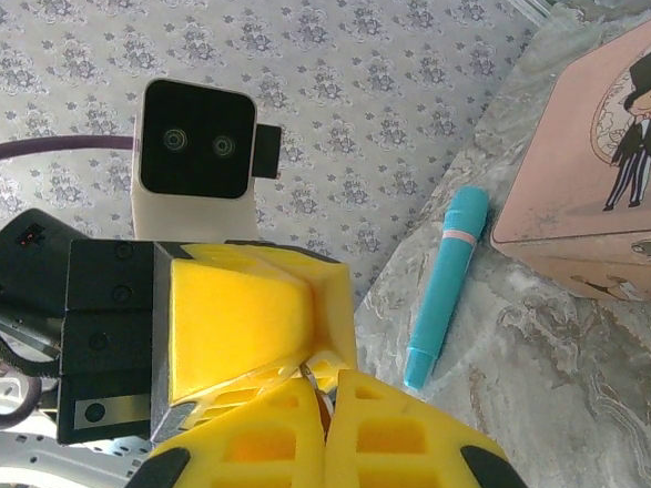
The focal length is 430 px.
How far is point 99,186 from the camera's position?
25.86 inches

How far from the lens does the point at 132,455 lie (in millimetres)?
405

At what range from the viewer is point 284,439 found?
2.84 inches

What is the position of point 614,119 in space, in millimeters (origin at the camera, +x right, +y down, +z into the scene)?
(187, -80, 277)

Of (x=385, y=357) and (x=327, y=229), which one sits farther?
(x=327, y=229)

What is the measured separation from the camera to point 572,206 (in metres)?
0.273

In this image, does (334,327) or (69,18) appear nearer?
(334,327)

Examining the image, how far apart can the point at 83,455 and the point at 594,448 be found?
0.419 meters

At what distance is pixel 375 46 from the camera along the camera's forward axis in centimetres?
67.5

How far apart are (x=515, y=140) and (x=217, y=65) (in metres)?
0.438

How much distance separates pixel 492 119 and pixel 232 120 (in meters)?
0.558

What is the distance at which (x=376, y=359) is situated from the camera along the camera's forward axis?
57.0 centimetres

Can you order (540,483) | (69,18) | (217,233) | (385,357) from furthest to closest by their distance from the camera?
(69,18) → (385,357) → (540,483) → (217,233)

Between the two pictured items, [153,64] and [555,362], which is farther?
[153,64]

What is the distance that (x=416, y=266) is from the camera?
604mm

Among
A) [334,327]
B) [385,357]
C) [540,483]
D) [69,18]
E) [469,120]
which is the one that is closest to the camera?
[334,327]

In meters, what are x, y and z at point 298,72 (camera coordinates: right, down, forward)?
(-0.042, -0.266, 0.666)

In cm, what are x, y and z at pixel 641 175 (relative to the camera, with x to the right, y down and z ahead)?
(17.4, -3.8, 23.8)

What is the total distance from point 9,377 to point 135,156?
0.763 ft

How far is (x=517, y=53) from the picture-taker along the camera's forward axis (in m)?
0.712

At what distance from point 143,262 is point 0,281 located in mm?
92

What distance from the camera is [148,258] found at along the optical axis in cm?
15.2

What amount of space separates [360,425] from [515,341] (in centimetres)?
34.8
